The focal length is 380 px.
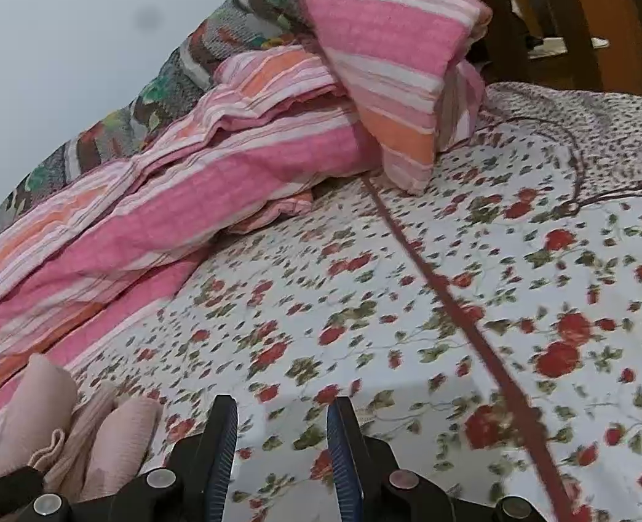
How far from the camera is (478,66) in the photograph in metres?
0.449

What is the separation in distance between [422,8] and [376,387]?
0.336 meters

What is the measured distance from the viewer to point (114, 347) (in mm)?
414

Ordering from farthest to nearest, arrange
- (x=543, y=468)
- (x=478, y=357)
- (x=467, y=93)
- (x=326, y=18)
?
(x=467, y=93) → (x=326, y=18) → (x=478, y=357) → (x=543, y=468)

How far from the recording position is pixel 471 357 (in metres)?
0.168

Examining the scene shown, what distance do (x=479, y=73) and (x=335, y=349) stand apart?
45.5 cm

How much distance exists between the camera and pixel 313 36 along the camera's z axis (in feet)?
1.548

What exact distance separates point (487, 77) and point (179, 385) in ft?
1.748

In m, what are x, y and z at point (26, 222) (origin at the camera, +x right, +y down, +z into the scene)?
(-0.468, -0.080, 0.473)

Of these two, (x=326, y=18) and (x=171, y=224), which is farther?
(x=171, y=224)

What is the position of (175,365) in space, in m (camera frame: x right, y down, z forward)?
(-0.127, 0.090, 0.305)

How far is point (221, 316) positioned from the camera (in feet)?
1.133

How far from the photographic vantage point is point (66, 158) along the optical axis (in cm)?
54.3

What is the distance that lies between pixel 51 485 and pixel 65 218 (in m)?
0.418

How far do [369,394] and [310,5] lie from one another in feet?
1.396

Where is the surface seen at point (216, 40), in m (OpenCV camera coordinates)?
(-0.143, -0.334, 0.483)

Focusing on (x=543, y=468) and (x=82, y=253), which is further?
(x=82, y=253)

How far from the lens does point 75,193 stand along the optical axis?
491 mm

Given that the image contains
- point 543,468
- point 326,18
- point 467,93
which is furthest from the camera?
point 467,93

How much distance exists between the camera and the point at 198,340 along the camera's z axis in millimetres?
320

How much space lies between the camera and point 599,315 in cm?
15.1

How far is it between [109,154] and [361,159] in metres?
0.408

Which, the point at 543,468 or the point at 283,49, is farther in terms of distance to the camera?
the point at 283,49
